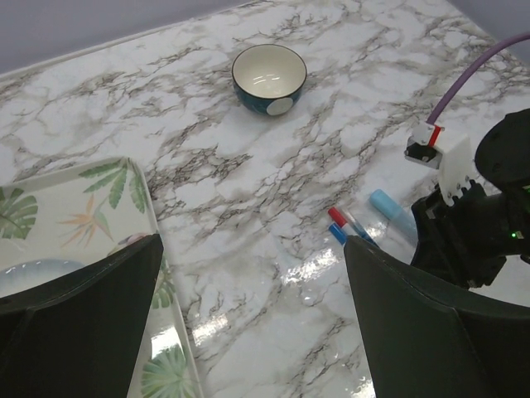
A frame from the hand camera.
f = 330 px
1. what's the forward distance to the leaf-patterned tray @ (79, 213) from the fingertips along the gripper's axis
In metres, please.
0.188 metres
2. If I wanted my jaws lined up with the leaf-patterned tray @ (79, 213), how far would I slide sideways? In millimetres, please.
left 247 millimetres
